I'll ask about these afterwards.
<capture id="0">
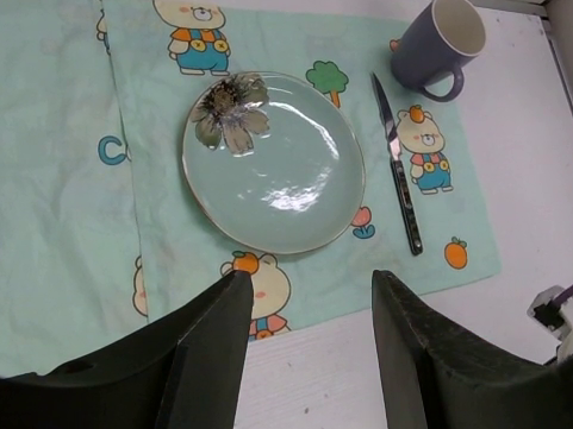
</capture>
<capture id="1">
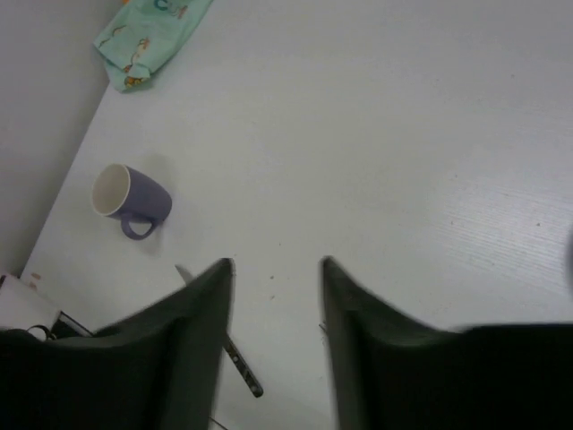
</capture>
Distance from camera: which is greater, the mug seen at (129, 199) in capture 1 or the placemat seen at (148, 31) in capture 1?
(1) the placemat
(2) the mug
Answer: 1
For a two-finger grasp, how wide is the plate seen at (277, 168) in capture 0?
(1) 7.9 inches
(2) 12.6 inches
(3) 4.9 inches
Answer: 1
